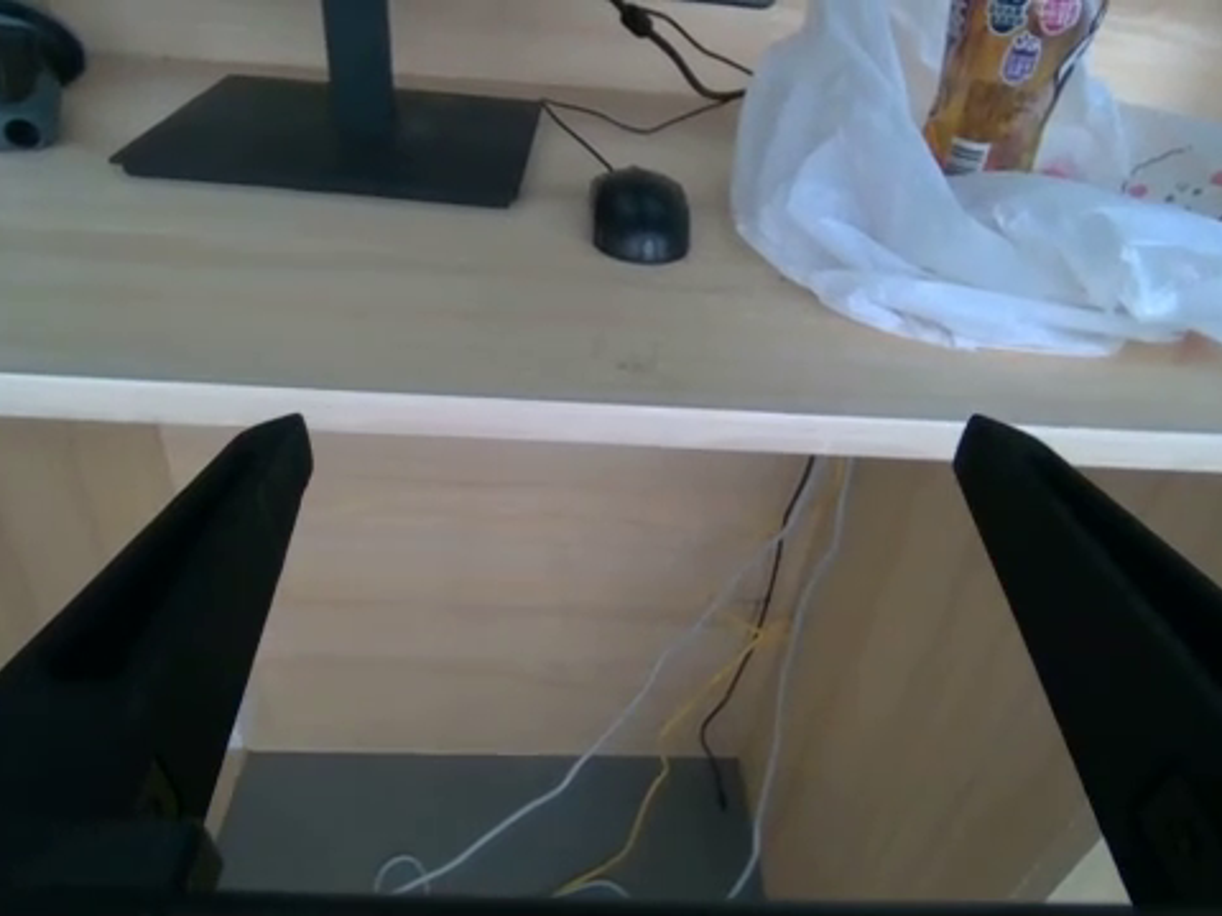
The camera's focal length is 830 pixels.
<question>From this vantage point, how far off is the black mouse seen at (639, 200) (centimetres)?</question>
<answer>41.3 cm</answer>
<question>How wide must the gripper open to fit around the black mouse seen at (639, 200) (centimetres)?</question>
<answer>4.7 cm</answer>
